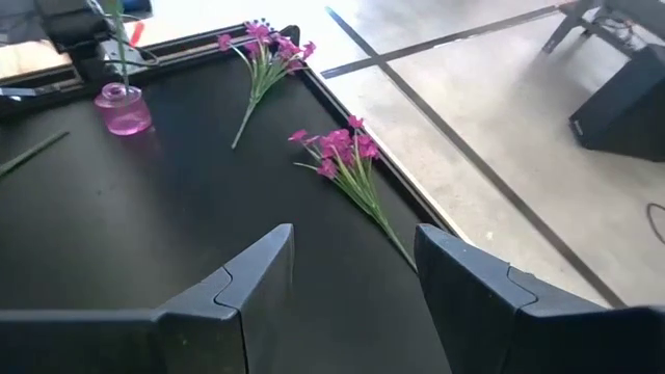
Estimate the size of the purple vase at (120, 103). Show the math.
Actual span: about 8.9 cm
Edges: (112, 82), (132, 134)
Span in the image = sqrt((132 - 112)^2 + (134 - 82)^2) = 56 px
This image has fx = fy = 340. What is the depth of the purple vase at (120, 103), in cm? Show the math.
Depth = focal length * actual span / span in the image = 340 * 8.9 / 56 = 54.0 cm
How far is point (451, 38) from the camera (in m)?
2.402
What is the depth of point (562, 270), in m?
1.550
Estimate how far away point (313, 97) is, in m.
0.714
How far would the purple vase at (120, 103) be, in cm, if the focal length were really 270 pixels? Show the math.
Depth = focal length * actual span / span in the image = 270 * 8.9 / 56 = 42.9 cm
